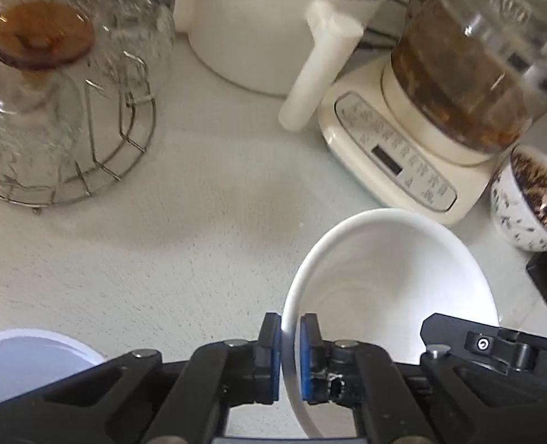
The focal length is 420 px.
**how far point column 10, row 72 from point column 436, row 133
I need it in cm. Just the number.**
34.0

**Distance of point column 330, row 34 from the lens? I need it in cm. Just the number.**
26.6

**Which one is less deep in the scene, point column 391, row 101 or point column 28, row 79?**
point column 28, row 79

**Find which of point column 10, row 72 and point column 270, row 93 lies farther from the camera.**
point column 270, row 93

